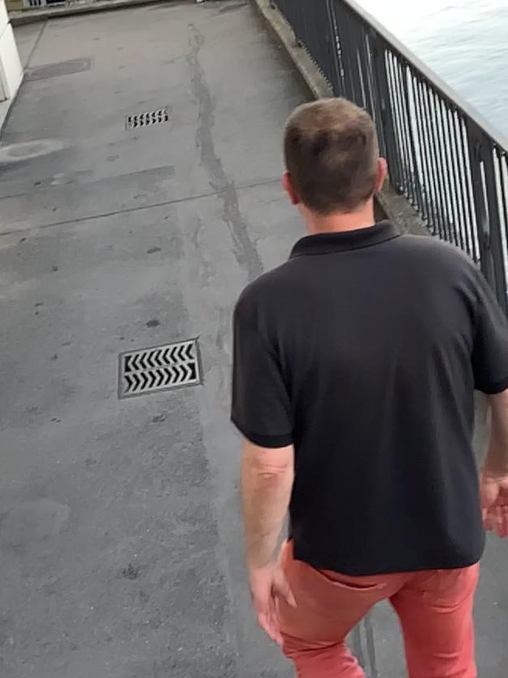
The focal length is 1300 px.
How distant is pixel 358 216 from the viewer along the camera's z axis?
2.41 meters

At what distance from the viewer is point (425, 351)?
243 centimetres

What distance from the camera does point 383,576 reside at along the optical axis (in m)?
2.61

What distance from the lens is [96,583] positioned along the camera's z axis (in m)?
4.72

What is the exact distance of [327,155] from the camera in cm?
234

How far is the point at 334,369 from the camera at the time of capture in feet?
7.80
